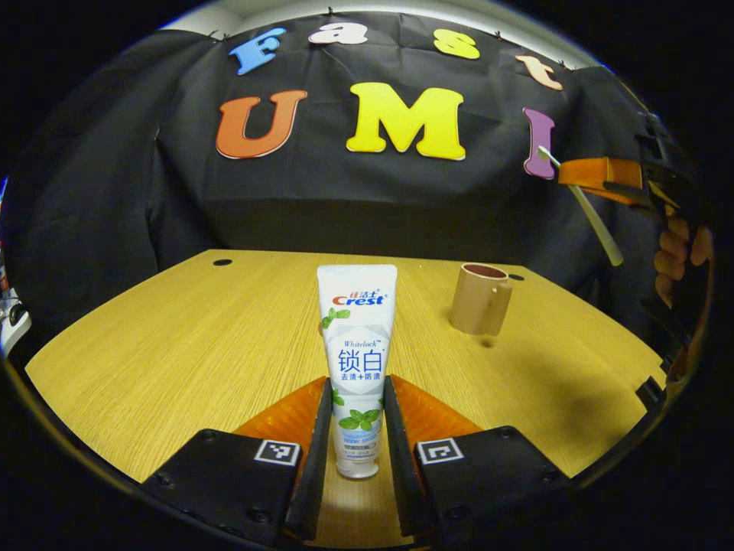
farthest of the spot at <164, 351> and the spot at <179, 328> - The spot at <179, 328>
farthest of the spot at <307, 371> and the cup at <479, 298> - The cup at <479, 298>
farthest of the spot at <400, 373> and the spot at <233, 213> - The spot at <233, 213>
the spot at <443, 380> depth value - 23 cm
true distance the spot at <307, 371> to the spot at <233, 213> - 61 cm
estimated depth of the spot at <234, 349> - 25 cm
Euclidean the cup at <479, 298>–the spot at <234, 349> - 33 cm
